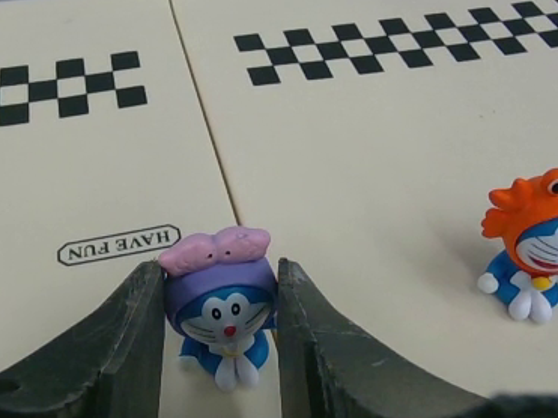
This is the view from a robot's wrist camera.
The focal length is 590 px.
Q1. Which lies at a shorter distance from the camera: point (6,187) or point (418,11)?
a. point (6,187)
b. point (418,11)
A1. a

Q2. Distance from camera: which is greater, point (238,370) or point (540,170)?
a. point (540,170)
b. point (238,370)
A2. a

Q3. does the camera sit more than 490mm from point (533,167)
a. No
b. Yes
A3. a

Q4. Looking at this photo, what's the depth of point (536,281)?
a. 326mm
b. 183mm
c. 580mm
A4. b

Q5. how far is it point (238,370) to point (6,187)
a. 206mm
b. 376mm
c. 113mm
d. 62mm
A5. c

Q6. Compute the depth of point (473,343) in camera coordinates.
a. 382mm
b. 183mm
c. 264mm
d. 126mm
A6. b

